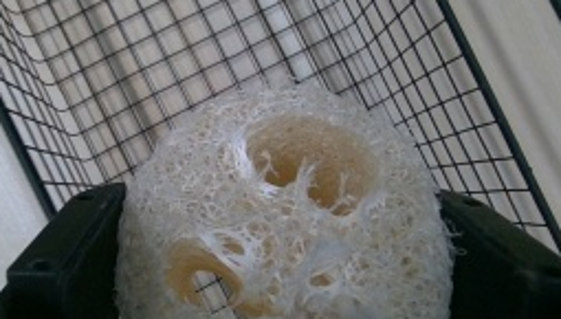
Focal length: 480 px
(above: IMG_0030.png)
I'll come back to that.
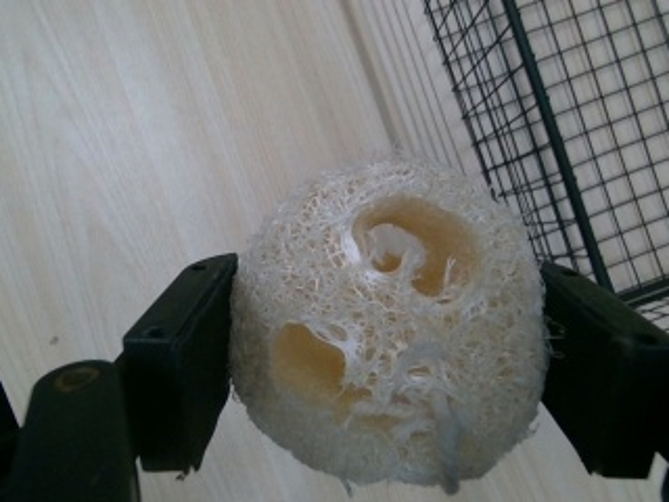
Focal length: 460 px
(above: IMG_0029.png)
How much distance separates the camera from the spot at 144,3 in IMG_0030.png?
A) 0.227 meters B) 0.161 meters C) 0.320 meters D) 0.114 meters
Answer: A) 0.227 meters
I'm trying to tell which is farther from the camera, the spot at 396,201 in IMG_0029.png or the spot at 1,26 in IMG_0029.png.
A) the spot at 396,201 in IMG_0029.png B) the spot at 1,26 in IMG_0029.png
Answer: B) the spot at 1,26 in IMG_0029.png
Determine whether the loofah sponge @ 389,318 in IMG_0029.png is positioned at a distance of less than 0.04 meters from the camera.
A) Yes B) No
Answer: B) No
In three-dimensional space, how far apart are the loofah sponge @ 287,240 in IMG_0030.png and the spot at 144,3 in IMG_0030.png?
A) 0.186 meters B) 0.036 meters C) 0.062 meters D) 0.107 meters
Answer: A) 0.186 meters
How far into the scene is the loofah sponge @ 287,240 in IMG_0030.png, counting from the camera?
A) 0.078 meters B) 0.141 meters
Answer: A) 0.078 meters
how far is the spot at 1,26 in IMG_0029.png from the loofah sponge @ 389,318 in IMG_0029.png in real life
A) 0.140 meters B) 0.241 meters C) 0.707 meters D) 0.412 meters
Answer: B) 0.241 meters
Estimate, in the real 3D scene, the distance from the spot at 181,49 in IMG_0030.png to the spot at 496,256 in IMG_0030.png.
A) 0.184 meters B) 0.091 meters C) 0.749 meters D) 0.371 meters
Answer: A) 0.184 meters
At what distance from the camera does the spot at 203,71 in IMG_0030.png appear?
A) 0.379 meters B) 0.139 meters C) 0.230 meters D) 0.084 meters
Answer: C) 0.230 meters
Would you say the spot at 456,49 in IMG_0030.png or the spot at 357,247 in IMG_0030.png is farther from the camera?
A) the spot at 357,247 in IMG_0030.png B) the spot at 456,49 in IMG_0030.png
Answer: B) the spot at 456,49 in IMG_0030.png
